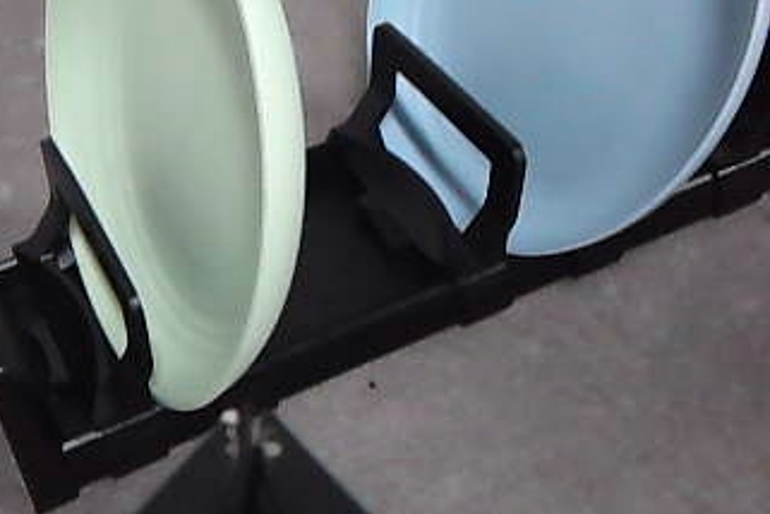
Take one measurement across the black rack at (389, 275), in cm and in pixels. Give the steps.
True size: about 12.2 cm
Edge pixels: (401, 33), (500, 309)
Apparent size = sqrt((500 - 401)^2 + (309 - 33)^2) = 293 px
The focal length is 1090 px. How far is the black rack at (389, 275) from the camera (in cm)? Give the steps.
Distance from the camera = focal length * true size / apparent size = 1090 * 12.2 / 293 = 45.4 cm
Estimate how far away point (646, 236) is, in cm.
46.2
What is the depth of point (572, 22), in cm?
45.4
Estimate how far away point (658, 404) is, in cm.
40.7
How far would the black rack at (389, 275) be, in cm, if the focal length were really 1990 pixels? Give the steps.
Distance from the camera = focal length * true size / apparent size = 1990 * 12.2 / 293 = 82.9 cm
